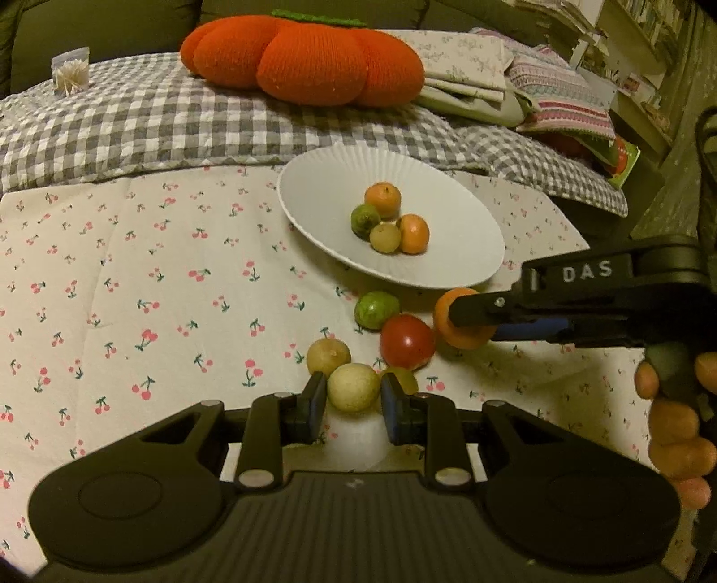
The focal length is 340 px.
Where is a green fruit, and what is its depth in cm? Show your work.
Pixel: (374, 308)
Edges: (358, 323), (391, 294)
Apparent size = √((391 - 358)² + (323 - 294)²) = 44 px
Physical size ≈ 3.0 cm
Depth = focal length · physical size / apparent size = 340 · 3.0 / 44 = 23.2 cm
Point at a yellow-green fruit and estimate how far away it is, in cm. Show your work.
Pixel: (327, 355)
Edges: (307, 369), (344, 343)
Apparent size = √((344 - 307)² + (369 - 343)²) = 45 px
Physical size ≈ 2.6 cm
Depth = focal length · physical size / apparent size = 340 · 2.6 / 45 = 19.6 cm
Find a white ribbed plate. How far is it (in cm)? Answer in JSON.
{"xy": [322, 185], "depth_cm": 30.2}
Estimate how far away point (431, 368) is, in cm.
22.7
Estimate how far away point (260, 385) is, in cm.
19.1
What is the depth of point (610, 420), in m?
0.226
